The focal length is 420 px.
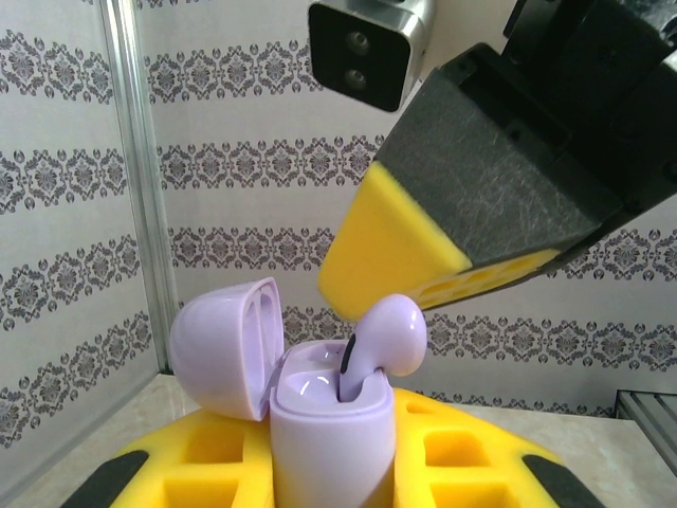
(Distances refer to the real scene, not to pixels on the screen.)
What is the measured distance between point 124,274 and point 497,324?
1.913 ft

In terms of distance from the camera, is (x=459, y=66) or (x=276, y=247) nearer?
(x=459, y=66)

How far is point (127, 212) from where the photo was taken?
665 mm

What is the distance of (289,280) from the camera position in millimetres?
677

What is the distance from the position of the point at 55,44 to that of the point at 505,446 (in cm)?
67.7

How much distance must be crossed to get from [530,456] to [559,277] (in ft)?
1.908

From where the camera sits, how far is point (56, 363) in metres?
0.547

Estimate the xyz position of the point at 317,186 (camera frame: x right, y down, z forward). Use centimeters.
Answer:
(-2.0, -10.6, 62.4)

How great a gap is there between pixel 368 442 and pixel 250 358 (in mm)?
25

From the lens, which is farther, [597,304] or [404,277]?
[597,304]

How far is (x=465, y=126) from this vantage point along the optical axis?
0.105 meters

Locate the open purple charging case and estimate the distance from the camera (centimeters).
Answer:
(330, 429), 6.6 centimeters

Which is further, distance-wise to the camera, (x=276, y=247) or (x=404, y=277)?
(x=276, y=247)

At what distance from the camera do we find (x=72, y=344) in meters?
0.570

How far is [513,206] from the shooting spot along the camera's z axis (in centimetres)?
9.9

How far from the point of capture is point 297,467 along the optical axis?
0.068 meters

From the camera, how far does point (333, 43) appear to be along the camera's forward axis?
152mm

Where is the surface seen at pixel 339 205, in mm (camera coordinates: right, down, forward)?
(11, -77, 624)
